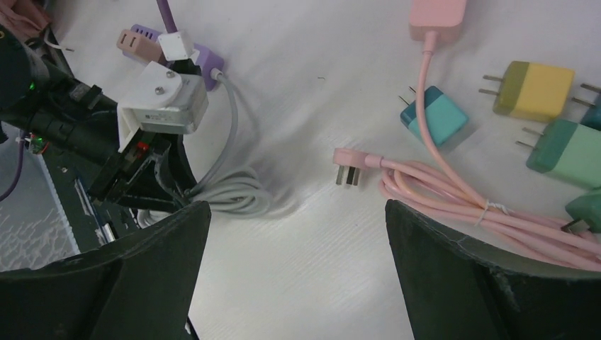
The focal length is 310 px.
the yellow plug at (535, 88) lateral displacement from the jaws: 19.2 cm to the right
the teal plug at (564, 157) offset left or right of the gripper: 20.4 cm to the right
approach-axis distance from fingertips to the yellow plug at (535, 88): 12.5 cm
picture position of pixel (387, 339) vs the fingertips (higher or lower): lower
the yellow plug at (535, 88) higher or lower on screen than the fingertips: higher
